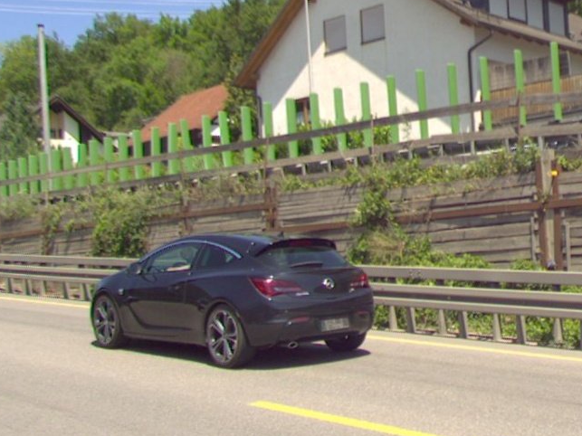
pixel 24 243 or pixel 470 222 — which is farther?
pixel 24 243

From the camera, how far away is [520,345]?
1105 cm

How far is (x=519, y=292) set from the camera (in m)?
12.5

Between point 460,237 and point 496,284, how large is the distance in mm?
2003

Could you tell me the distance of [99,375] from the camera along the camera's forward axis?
10.3 metres

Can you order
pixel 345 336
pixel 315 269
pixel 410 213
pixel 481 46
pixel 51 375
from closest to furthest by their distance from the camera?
pixel 345 336, pixel 315 269, pixel 51 375, pixel 410 213, pixel 481 46

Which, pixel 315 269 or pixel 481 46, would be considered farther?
pixel 481 46

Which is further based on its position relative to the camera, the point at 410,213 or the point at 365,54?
the point at 365,54

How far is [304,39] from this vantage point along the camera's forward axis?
3670 centimetres

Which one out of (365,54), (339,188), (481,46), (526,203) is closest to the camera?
(526,203)

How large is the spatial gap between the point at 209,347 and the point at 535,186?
4984 mm

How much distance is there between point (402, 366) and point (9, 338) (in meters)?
6.96

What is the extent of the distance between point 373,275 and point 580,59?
94.1ft

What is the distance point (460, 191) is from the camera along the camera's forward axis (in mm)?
13474

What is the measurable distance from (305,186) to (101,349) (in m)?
5.34

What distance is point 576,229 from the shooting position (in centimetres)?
1181

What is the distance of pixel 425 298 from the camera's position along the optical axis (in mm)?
9073

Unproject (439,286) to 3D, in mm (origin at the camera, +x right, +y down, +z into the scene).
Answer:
(1578, 703, 9434)

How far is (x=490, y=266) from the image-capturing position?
42.3 ft

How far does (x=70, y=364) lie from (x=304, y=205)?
6.08m

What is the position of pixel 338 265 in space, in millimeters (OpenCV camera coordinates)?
(484, 450, 8901)

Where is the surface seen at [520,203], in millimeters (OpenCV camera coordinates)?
(3278, -204, 12559)

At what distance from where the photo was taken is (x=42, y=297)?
74.6 ft
